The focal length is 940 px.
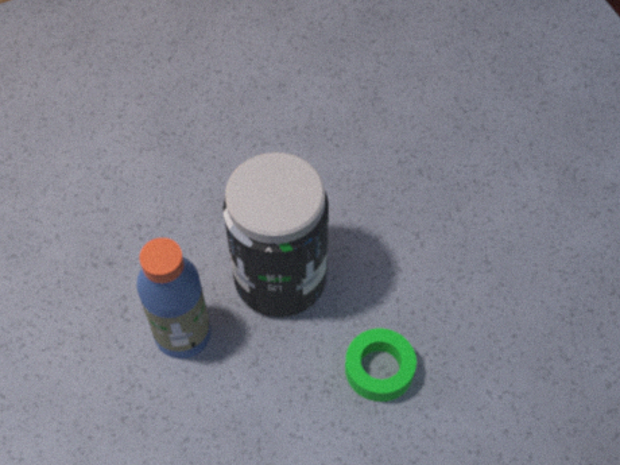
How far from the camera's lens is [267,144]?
2.824 ft

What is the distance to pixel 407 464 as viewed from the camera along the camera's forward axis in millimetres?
706

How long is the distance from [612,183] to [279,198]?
13.02 inches

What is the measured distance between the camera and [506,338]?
0.760 metres

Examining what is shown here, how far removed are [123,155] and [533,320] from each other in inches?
15.33

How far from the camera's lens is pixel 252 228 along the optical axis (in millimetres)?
660

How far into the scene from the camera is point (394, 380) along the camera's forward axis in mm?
721

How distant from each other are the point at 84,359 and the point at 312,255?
21.0cm

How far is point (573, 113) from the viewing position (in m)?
0.877

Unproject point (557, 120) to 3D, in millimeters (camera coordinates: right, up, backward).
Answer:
(226, 102, -873)

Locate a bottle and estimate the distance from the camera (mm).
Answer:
(173, 299), 671 mm

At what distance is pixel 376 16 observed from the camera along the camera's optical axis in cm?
94.1

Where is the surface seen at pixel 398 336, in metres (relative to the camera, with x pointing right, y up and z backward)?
(0.069, -0.082, -0.740)

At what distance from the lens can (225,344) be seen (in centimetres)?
75.7

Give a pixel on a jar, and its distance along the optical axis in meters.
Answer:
[278, 233], 0.659 meters

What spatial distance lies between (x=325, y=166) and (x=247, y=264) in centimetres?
17.9
